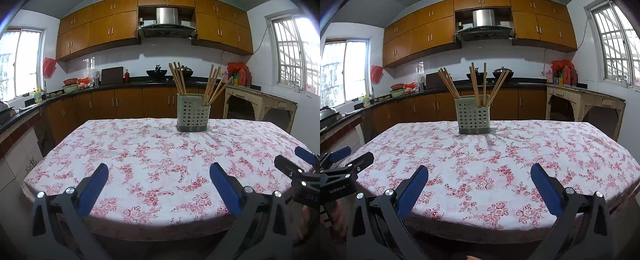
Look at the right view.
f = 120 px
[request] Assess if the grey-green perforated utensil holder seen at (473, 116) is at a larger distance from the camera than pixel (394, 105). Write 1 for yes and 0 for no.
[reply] 0
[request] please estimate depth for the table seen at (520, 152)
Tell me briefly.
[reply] Depth: 1 ft.
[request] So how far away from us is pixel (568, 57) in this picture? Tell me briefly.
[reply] 5 ft.
